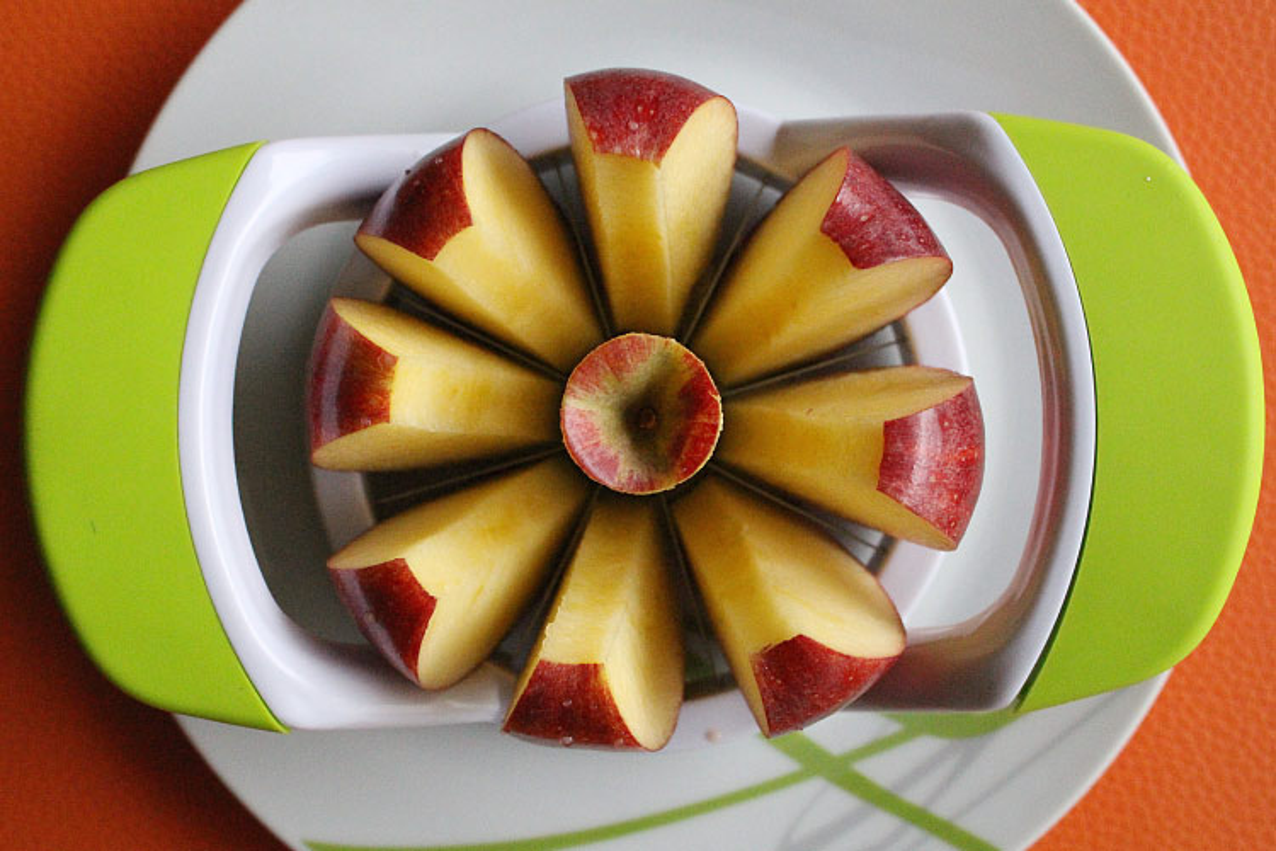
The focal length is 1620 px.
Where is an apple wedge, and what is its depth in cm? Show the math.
Location: (650, 184)
Edges: (643, 72), (660, 334)
Apparent size = √((660 - 643)² + (334 - 72)²) = 263 px
True size ≈ 3.8 cm
Depth = focal length · true size / apparent size = 1620 · 3.8 / 263 = 23.4 cm
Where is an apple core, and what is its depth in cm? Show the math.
Location: (640, 414)
Edges: (572, 458), (708, 371)
Apparent size = √((708 - 572)² + (458 - 371)²) = 161 px
True size ≈ 2.3 cm
Depth = focal length · true size / apparent size = 1620 · 2.3 / 161 = 23.1 cm
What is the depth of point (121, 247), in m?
0.240
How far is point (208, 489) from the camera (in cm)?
23.4
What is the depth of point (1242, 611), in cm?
31.7
